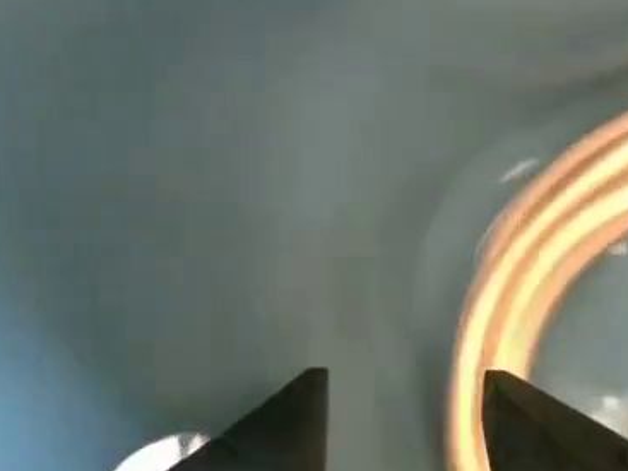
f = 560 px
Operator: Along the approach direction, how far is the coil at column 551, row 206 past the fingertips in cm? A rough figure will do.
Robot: 2 cm.
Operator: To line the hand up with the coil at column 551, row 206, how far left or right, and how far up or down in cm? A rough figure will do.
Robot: 3 cm to the right, 3 cm up.
